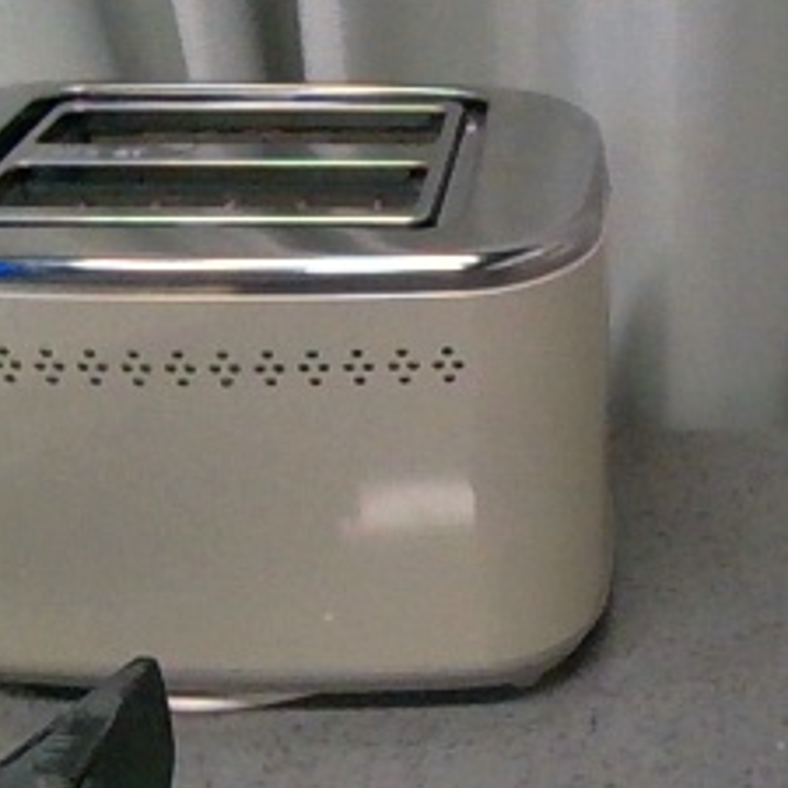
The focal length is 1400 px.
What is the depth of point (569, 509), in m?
0.472
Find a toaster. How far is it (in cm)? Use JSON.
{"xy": [229, 369], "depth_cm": 41.9}
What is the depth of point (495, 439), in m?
0.438
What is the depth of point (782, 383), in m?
0.702
